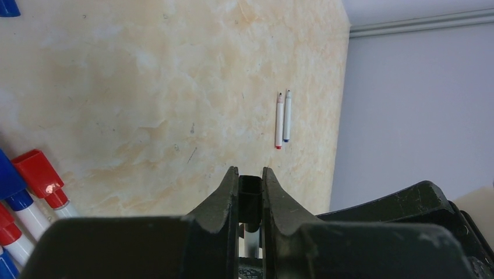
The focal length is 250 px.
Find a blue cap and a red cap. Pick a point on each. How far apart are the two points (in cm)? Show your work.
Blue cap: at (14, 194), depth ≈ 12.5 cm
Red cap: at (31, 164), depth ≈ 12.9 cm
Offset across the image ≈ 1.6 cm
Depth offset = 12.9 − 12.5 = 0.4 cm
Distance = √(offset across the image² + depth offset²) = √(1.6² + 0.4²) = 1.6 cm
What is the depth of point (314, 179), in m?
0.59
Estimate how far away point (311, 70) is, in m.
0.51
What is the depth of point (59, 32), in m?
0.14
